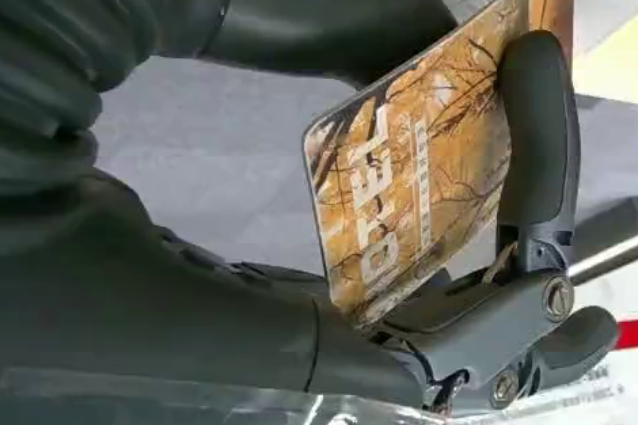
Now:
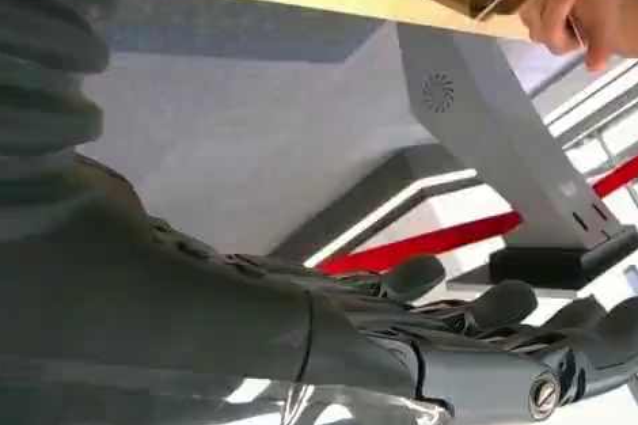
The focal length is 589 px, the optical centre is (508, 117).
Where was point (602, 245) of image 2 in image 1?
out of view
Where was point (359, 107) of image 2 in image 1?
[597, 152]
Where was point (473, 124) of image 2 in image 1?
out of view
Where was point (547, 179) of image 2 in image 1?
out of view
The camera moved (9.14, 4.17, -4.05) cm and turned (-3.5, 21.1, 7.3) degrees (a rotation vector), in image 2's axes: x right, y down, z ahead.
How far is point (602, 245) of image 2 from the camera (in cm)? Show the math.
In image 1: out of view, so can't triangulate
Depth by eye ≈ 117.7 cm
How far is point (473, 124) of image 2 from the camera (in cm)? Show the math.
In image 1: out of view, so can't triangulate
Depth by eye ≈ 125.1 cm
